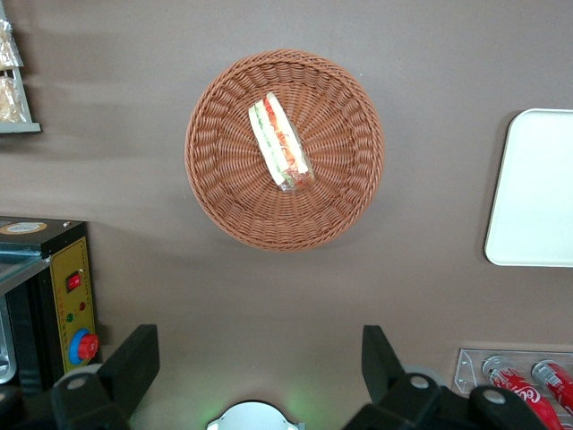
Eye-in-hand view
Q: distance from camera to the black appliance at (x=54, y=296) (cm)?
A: I'd say 51.0 centimeters.
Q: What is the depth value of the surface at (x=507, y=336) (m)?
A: Around 0.659 meters.
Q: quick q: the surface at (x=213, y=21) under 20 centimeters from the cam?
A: No.
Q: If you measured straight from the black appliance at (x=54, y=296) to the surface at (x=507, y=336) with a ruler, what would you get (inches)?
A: Approximately 30.9 inches.
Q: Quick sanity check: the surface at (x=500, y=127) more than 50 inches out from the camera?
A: No.
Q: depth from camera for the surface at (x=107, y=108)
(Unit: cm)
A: 54.3 centimeters from the camera.
